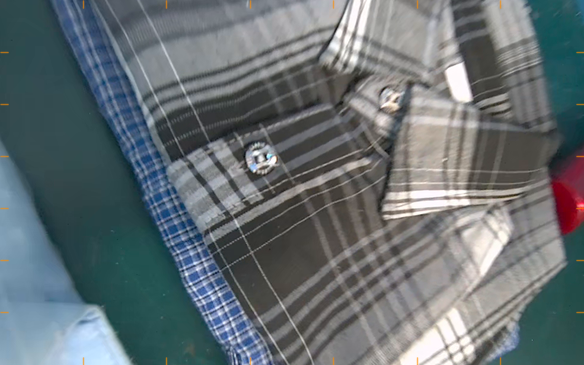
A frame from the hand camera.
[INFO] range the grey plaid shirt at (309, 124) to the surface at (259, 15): 5cm
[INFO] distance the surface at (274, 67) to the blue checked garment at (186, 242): 8cm
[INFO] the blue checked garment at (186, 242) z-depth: 19cm
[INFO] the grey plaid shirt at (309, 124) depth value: 18cm
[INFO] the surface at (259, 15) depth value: 19cm
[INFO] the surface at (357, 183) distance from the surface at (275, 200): 4cm
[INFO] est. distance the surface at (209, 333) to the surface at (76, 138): 10cm
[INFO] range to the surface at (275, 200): 17cm
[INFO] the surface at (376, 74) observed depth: 20cm
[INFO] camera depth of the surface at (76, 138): 21cm
